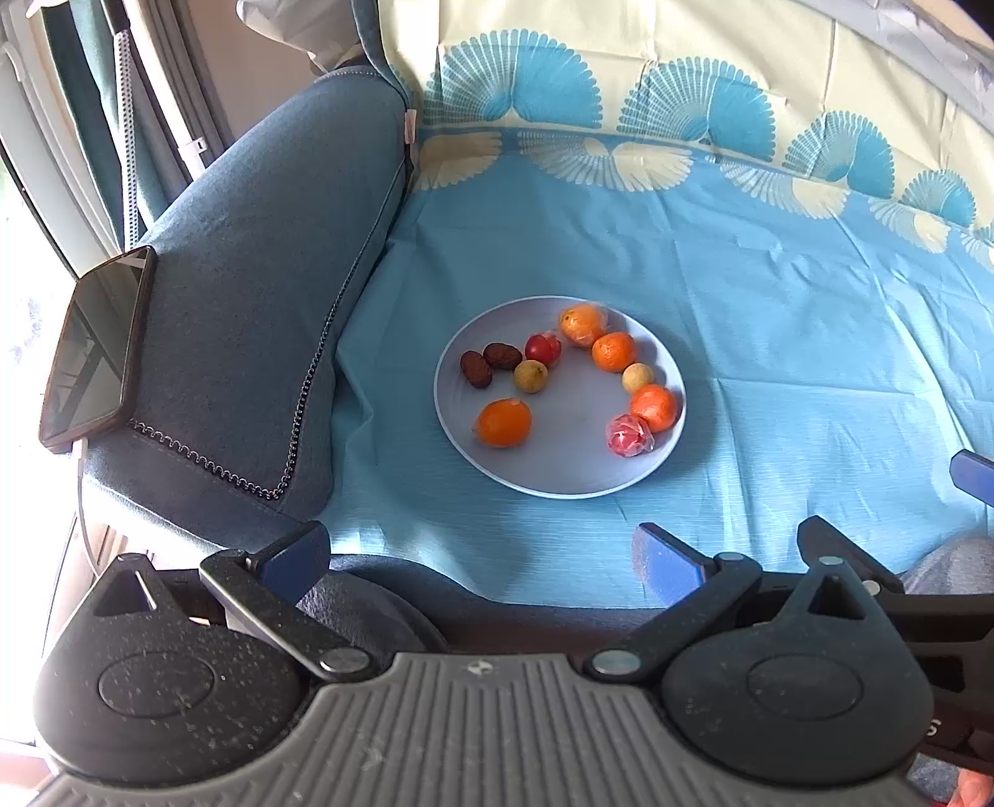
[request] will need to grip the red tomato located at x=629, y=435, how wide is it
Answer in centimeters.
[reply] about 3.2 centimeters
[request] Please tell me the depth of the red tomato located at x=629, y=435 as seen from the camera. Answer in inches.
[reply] about 12.5 inches
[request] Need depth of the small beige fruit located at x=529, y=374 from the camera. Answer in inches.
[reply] about 14.1 inches
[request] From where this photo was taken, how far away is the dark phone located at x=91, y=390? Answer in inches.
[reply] about 7.6 inches
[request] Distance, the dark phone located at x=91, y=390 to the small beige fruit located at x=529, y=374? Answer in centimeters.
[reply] about 30.8 centimeters
